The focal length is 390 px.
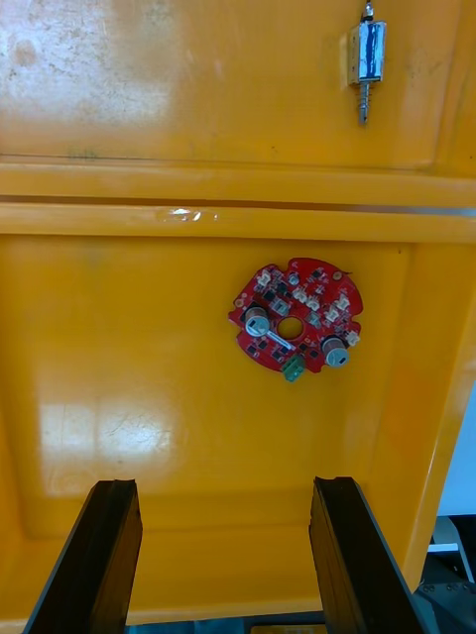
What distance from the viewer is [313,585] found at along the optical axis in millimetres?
303

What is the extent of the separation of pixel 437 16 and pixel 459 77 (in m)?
0.038

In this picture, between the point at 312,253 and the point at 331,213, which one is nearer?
the point at 331,213

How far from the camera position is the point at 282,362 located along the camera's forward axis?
294 mm

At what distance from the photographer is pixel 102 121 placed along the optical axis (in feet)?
0.769

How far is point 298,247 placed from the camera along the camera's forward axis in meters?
0.268

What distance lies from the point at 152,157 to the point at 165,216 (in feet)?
0.234

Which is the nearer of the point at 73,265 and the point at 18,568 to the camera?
the point at 73,265

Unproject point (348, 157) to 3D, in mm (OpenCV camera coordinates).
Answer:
(78, -98, 252)

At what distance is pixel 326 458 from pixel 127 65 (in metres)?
0.326

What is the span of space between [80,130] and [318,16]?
0.513 ft

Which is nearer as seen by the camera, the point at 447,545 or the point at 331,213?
the point at 331,213

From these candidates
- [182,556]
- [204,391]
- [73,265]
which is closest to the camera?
[73,265]

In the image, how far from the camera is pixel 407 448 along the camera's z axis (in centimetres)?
28.9

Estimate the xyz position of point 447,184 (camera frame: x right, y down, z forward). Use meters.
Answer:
(0.114, -0.064, 0.200)

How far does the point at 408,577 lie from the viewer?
0.300 m

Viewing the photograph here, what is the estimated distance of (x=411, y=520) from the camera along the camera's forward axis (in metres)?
0.286

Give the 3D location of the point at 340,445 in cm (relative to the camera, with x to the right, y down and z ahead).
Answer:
(9.6, 11.7, 33.1)

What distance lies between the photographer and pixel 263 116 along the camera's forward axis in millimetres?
241

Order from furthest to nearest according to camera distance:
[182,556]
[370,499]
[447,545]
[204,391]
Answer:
[447,545] → [370,499] → [182,556] → [204,391]

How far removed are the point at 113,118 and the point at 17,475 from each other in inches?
11.19

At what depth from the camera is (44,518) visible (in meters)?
0.331

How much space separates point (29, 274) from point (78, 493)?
190mm
